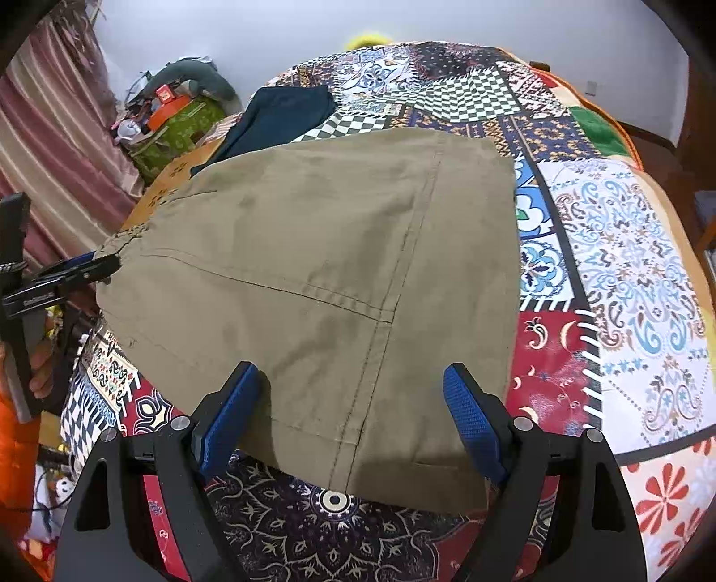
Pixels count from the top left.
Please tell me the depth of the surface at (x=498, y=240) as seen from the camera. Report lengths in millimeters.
164 millimeters

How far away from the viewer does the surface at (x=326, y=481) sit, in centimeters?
9 centimeters

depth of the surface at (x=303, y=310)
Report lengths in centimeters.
13 centimeters

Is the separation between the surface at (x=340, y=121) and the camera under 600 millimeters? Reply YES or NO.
YES

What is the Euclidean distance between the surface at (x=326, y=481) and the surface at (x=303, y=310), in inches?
3 inches

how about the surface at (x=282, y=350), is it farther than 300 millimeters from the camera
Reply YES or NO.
NO

